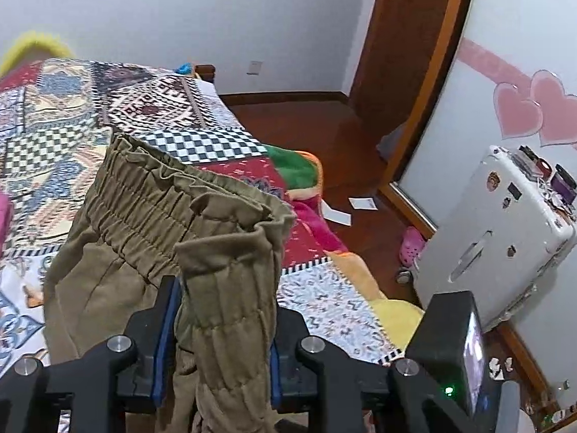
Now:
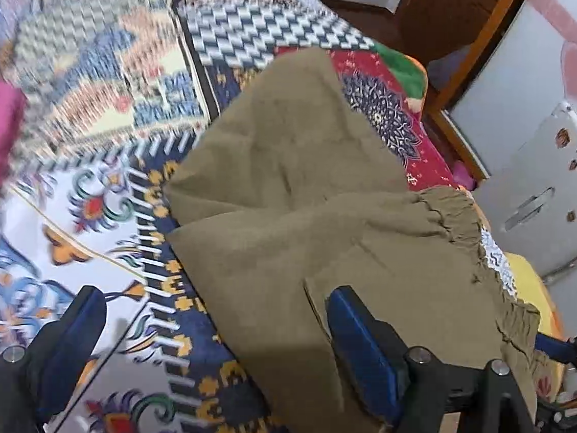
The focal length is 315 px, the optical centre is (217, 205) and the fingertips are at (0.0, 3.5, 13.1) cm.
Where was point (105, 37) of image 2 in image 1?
[63, 165]
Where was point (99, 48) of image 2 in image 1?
[59, 175]
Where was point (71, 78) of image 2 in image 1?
[42, 196]
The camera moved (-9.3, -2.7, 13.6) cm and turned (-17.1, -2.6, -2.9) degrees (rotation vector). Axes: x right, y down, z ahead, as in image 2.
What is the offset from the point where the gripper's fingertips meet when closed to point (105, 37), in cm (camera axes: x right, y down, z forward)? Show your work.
Match in image 1: (63, 165)
Lens distortion: too large to triangulate
Depth by eye ≈ 25.6 cm
Right of the camera ≈ -10.8 cm
Down from the camera ≈ -16.1 cm
Offset = (right, down, depth) - fingertips = (-10.8, -16.1, 25.6) - (0.0, 3.5, 13.1) = (-10.8, -19.6, 12.5) cm
Between the fingers? no
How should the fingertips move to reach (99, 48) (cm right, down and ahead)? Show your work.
Match in image 1: (59, 175)
Lens distortion: too large to triangulate
Depth by eye ≈ 24.9 cm
Right of the camera ≈ -10.8 cm
Down from the camera ≈ -14.4 cm
Offset = (right, down, depth) - fingertips = (-10.8, -14.4, 24.9) - (0.0, 3.5, 13.1) = (-10.8, -17.9, 11.8) cm
Between the fingers? no
